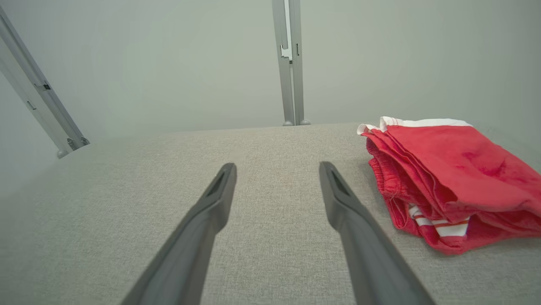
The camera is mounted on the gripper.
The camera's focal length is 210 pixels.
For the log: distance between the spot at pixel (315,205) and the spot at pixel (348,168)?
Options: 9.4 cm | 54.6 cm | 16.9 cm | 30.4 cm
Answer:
9.4 cm
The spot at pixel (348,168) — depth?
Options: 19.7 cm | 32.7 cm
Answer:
32.7 cm
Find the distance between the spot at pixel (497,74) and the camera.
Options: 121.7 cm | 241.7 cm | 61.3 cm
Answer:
61.3 cm
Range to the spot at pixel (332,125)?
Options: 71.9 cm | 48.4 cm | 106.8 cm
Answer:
48.4 cm
